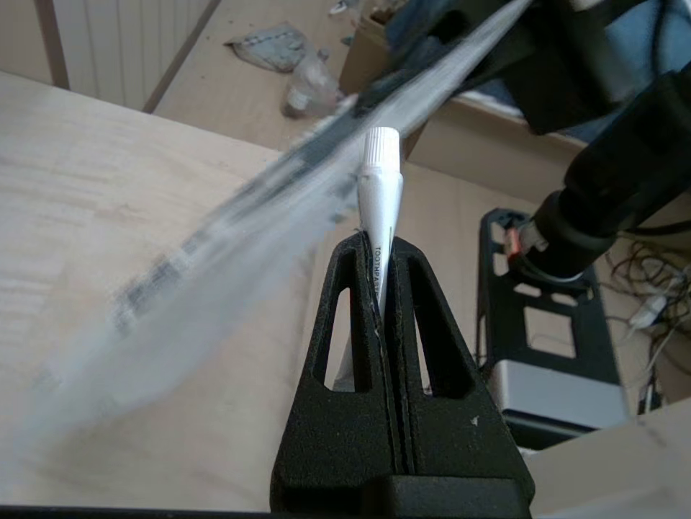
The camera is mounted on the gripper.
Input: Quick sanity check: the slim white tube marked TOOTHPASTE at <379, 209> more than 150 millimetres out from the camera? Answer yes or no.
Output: No.
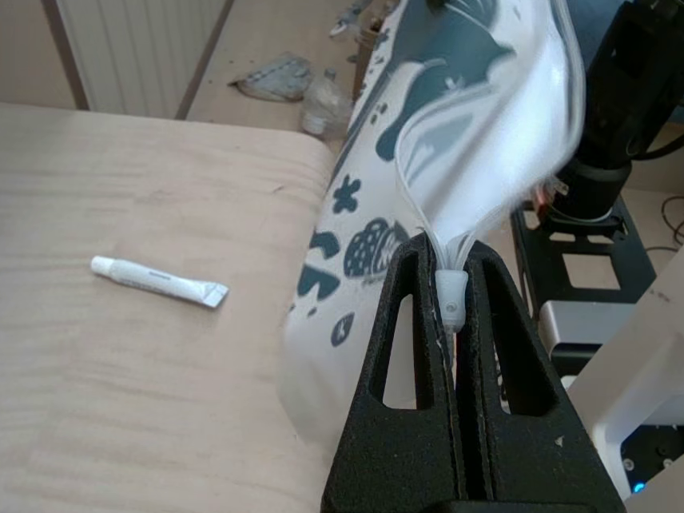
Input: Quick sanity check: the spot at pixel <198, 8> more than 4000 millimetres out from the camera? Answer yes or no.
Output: No.
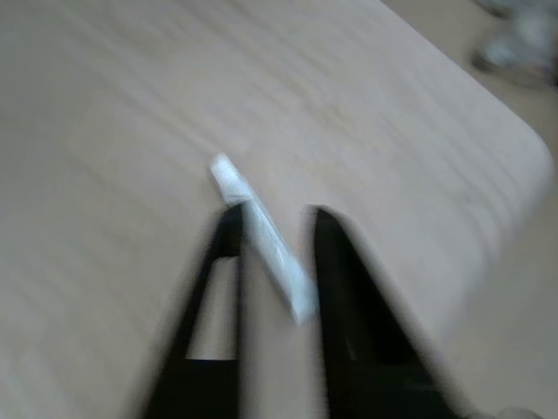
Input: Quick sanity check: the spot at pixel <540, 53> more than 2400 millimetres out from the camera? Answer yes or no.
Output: No.
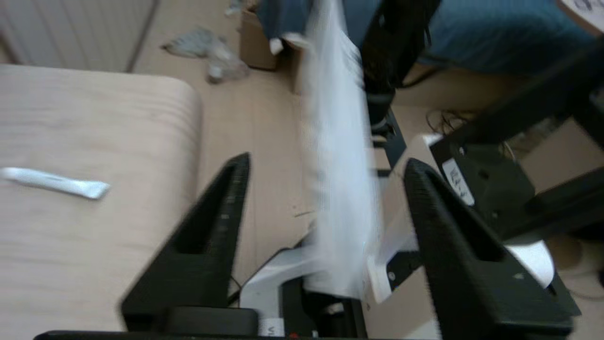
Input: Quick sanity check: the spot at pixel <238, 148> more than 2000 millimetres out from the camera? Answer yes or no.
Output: No.
